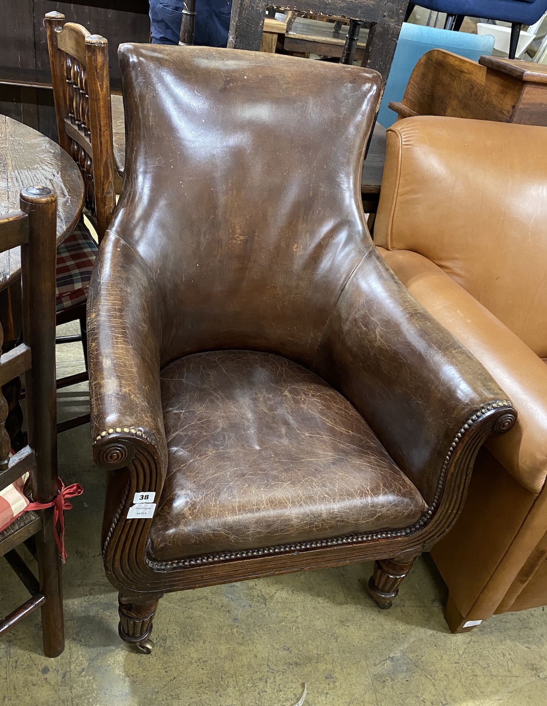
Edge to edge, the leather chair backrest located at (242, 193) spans 62cm.
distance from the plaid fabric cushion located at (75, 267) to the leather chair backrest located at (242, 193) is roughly 42cm
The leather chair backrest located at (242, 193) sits 173cm from the camera.
